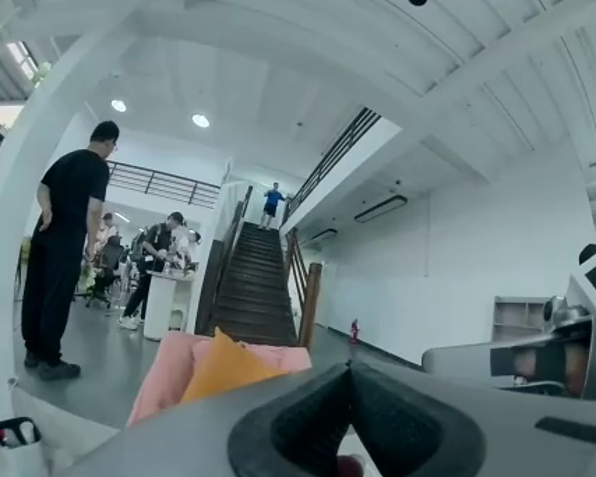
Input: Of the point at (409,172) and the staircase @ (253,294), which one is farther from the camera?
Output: staircase @ (253,294)
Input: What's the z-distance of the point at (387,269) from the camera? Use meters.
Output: 3.308
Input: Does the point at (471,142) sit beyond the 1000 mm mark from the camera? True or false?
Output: True
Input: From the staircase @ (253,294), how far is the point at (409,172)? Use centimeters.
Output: 315.2
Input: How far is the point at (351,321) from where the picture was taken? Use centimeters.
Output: 397.6
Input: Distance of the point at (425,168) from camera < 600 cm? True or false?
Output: True
